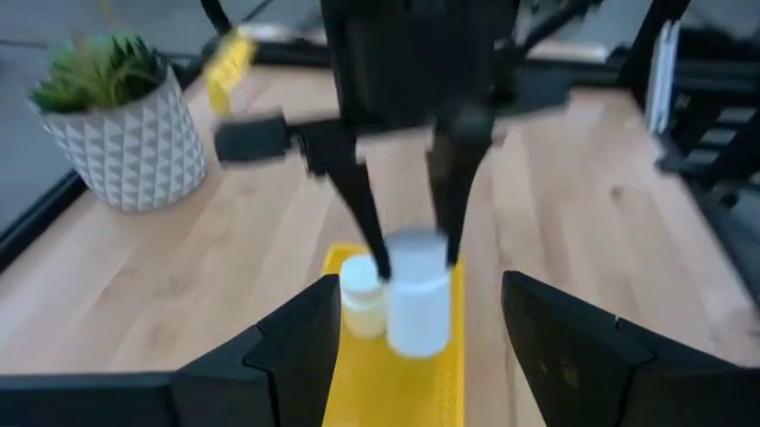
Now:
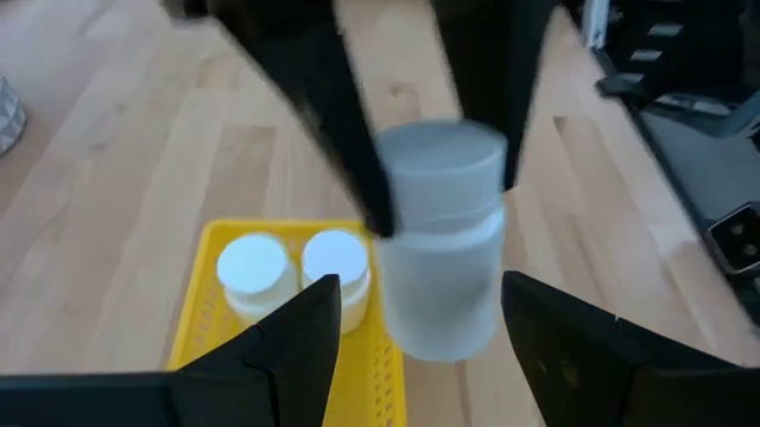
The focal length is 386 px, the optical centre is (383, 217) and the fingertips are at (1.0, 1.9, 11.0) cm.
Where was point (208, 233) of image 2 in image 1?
[331, 251]
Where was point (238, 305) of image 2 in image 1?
[347, 303]
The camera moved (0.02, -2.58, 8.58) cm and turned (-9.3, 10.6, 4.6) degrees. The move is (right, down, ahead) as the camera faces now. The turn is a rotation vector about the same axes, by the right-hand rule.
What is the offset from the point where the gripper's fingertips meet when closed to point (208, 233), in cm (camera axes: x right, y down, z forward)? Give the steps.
Same point in image 1: (331, 251)
Lens distortion: small
Corrected for the turn = (331, 251) rotated by (9.3, -10.6, -4.6) degrees = (256, 195)
Disparity in x = 256 − 208 = 48 px
Pixels from centre = 256 − 383 = -127 px
Depth = (focal length × move right − pixels from centre × move ahead) ÷ disparity = (386 × 0.02 − (-127) × 8.58) ÷ 48 = (7.72 − (-1089.66)) ÷ 48 = 1097.38 ÷ 48 = 22.9 cm
Right of the camera = (x − centre x) × depth ÷ focal length = (208 − 383) × 22.9 ÷ 386 = -10.4 cm
Down from the camera = (y − centre y) × depth ÷ focal length = (233 − 217) × 22.9 ÷ 386 = 0.9 cm
Offset = (right, down, depth) − fingertips = (-10.4, 0.9, 22.9) − (1.0, 1.9, 11.0) = (-11.4, -1.0, 11.9) cm
Between the fingers? no
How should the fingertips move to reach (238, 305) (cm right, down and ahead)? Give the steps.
Same point in image 1: (347, 303)
Lens distortion: small
Corrected for the turn = (347, 303) rotated by (9.3, -10.6, -4.6) degrees = (279, 246)
Disparity in y = 246 − 305 = -59 px
Pixels from centre = 246 − 217 = 29 px
Depth = (focal length × move down − pixels from centre × move ahead) ÷ disparity = (386 × (-2.58) − 29 × 8.58) ÷ (-59) = (-995.88 − 248.82) ÷ (-59) = -1244.7 ÷ (-59) = 21.1 cm
Right of the camera = (x − centre x) × depth ÷ focal length = (238 − 383) × 21.1 ÷ 386 = -7.9 cm
Down from the camera = (y − centre y) × depth ÷ focal length = (305 − 217) × 21.1 ÷ 386 = 4.8 cm
Offset = (right, down, depth) − fingertips = (-7.9, 4.8, 21.1) − (1.0, 1.9, 11.0) = (-8.9, 2.9, 10.1) cm
Between the fingers? no
